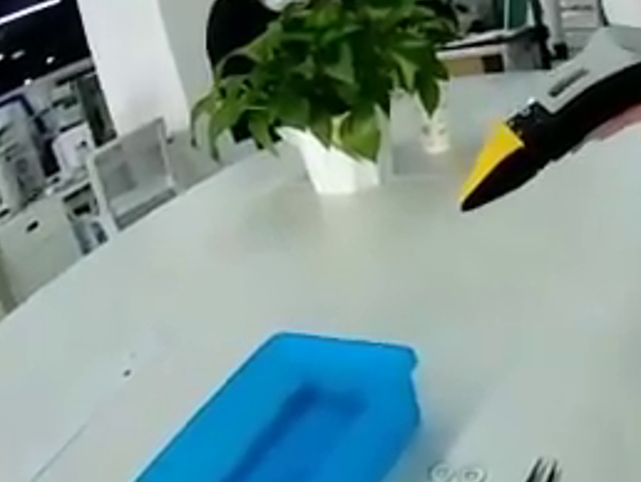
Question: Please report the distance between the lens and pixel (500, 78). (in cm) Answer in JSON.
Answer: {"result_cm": 164.4}

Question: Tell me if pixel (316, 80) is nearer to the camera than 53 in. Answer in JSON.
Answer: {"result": true}

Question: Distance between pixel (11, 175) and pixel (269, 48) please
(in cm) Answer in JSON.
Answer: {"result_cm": 294.6}

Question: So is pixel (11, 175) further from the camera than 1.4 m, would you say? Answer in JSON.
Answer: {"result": true}

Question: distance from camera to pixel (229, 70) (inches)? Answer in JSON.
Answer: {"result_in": 32.6}

